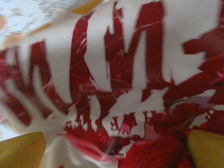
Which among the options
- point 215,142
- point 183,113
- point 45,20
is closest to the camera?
point 215,142

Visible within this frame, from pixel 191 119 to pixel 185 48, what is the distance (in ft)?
0.15

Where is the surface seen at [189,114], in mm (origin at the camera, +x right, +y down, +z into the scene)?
(51, 20, 94)

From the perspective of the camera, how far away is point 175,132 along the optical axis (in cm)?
9.7

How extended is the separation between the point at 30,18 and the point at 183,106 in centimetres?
20.7

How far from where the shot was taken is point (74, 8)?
0.18 meters

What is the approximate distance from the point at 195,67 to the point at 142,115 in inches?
1.81

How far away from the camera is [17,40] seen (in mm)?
190

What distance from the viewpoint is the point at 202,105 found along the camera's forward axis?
9.1 cm

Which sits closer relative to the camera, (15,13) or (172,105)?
(172,105)

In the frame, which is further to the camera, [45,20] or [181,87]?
[45,20]

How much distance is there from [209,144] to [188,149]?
0.94 inches

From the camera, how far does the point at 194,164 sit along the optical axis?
0.09 meters

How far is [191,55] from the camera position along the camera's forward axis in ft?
0.29

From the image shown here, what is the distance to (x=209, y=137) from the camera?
0.08 meters

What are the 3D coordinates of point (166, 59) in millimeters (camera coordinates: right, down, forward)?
(34, -16, 90)

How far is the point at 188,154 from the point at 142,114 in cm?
3.9

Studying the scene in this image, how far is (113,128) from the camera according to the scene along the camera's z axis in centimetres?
10.4

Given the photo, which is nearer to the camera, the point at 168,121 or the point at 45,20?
the point at 168,121

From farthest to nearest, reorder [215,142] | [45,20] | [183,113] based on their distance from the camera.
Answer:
[45,20]
[183,113]
[215,142]

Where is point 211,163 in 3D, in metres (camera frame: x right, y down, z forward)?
(0.051, 0.041, 0.073)

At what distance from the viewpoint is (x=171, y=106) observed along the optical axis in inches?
3.77
